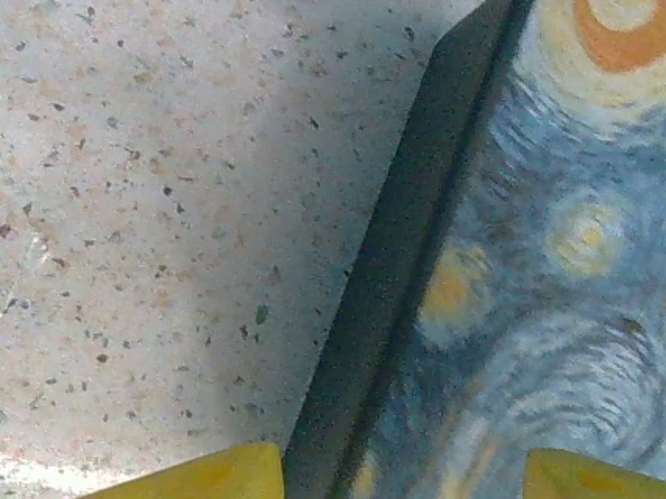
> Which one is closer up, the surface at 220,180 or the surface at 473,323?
The surface at 473,323
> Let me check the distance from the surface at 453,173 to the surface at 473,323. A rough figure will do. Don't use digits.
Twenty-five millimetres
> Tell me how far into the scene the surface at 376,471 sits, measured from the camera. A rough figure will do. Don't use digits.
Ninety-nine millimetres
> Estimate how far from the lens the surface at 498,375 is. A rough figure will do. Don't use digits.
One hundred two millimetres
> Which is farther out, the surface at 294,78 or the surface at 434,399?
The surface at 294,78
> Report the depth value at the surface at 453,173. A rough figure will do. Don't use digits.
Ninety-seven millimetres
